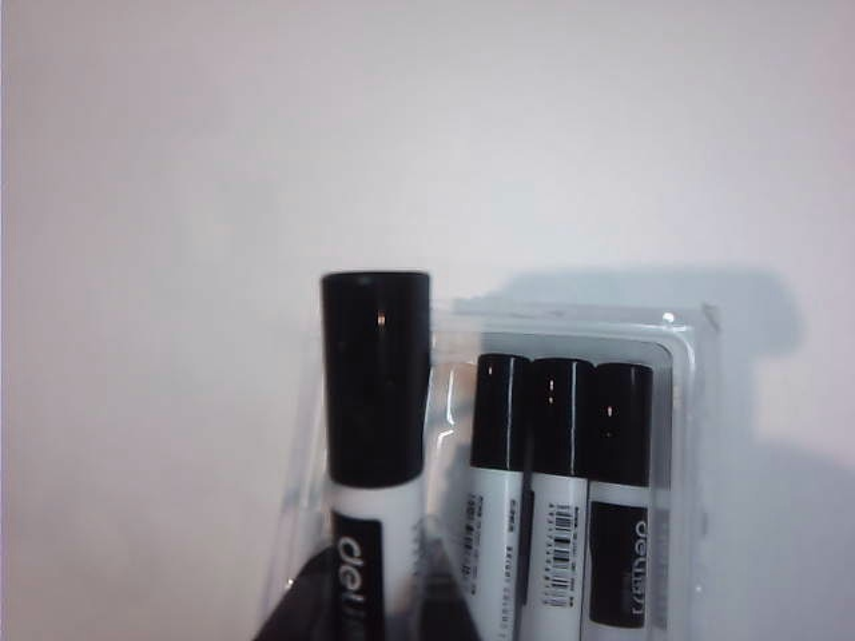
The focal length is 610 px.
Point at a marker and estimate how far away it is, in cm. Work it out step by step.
Pixel: (376, 310)
Edges: (328, 457), (422, 455)
Size in pixels = √((422 - 328)² + (457 - 455)²) = 94 px
True size ≈ 1.4 cm
Depth = focal length × true size / size in pixels = 610 × 1.4 / 94 = 9.1 cm
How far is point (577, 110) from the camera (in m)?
0.199
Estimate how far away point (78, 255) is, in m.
0.230
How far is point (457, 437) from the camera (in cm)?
17.1
